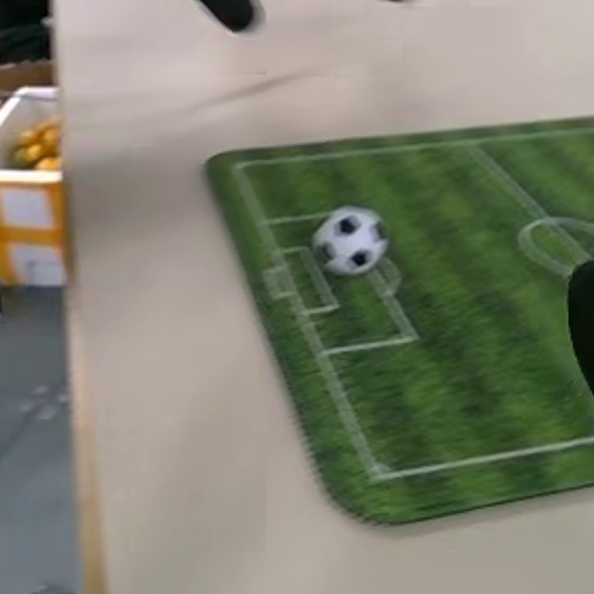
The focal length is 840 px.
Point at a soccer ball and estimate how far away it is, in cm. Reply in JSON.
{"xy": [348, 243], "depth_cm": 27.8}
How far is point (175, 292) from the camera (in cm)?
27.9
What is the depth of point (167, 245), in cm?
30.3
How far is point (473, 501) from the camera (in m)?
0.201
